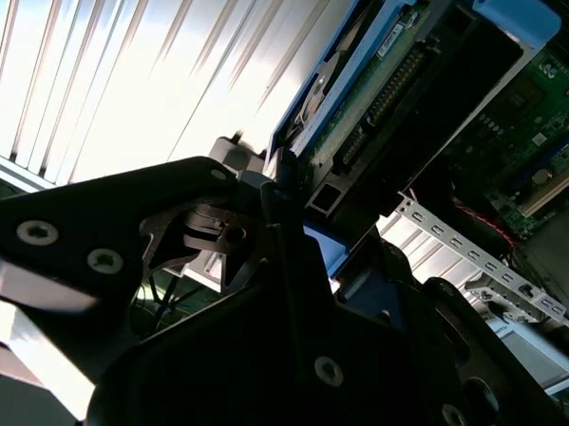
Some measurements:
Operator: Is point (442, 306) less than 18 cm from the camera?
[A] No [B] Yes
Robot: B
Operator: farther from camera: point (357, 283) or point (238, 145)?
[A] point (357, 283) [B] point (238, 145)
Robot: B
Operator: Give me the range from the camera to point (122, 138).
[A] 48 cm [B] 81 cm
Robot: A
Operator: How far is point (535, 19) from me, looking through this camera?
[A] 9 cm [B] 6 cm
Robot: A
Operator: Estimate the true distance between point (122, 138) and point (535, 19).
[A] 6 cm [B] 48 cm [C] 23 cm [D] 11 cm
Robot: B
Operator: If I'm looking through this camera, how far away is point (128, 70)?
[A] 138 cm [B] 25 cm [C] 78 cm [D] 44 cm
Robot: D
